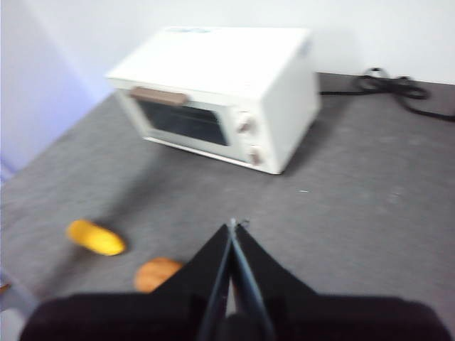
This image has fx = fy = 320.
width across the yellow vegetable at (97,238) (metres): 0.043
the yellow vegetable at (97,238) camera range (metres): 0.590
